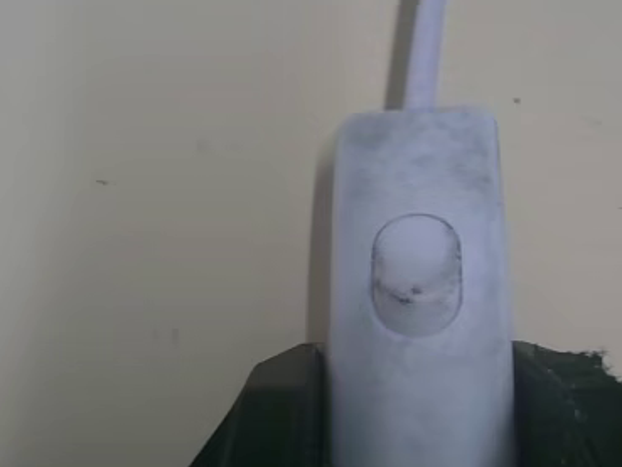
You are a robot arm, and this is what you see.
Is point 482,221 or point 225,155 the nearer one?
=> point 482,221
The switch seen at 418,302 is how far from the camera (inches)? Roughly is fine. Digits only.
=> 3
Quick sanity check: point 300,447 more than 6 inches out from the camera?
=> No.
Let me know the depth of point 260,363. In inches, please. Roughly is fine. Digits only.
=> 4
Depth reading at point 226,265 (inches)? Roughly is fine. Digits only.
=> 4
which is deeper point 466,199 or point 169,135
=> point 169,135
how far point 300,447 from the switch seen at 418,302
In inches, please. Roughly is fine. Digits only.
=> 1
